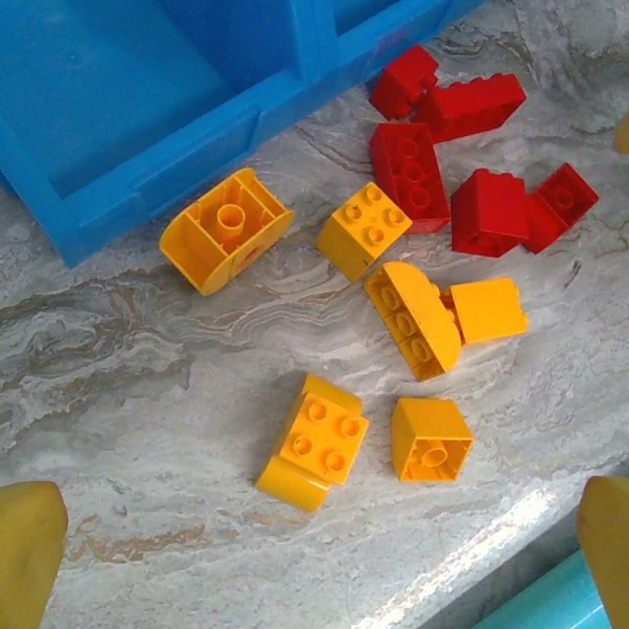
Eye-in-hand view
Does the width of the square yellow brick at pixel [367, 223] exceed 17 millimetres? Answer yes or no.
Yes.
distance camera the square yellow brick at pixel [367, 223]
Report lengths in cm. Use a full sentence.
From the viewpoint of this photo, the square yellow brick at pixel [367, 223] is 26.2 centimetres away.
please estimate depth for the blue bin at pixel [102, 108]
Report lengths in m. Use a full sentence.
Seen from the camera, the blue bin at pixel [102, 108] lies at a depth of 0.285 metres.
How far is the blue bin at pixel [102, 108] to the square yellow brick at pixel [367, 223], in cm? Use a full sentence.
A string stretched from the blue bin at pixel [102, 108] to the square yellow brick at pixel [367, 223] would measure 16.2 centimetres.
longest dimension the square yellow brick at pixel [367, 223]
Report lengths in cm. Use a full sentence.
The physical length of the square yellow brick at pixel [367, 223] comes to roughly 4.6 centimetres.
